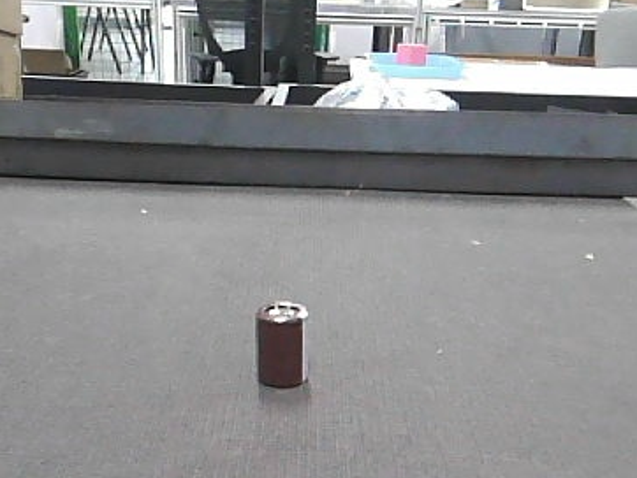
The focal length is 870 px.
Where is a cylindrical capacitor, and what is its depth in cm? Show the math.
Position in the image: (282, 345)
Edges: (281, 301), (281, 387)
Apparent size = 387 - 301 = 86 px
True size: about 5.2 cm
Distance from the camera = focal length * true size / apparent size = 870 * 5.2 / 86 = 52.6 cm
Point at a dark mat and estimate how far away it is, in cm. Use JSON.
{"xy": [11, 429], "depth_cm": 44.2}
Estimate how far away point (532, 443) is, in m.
0.456
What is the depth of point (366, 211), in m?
0.861
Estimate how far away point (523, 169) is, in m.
0.926
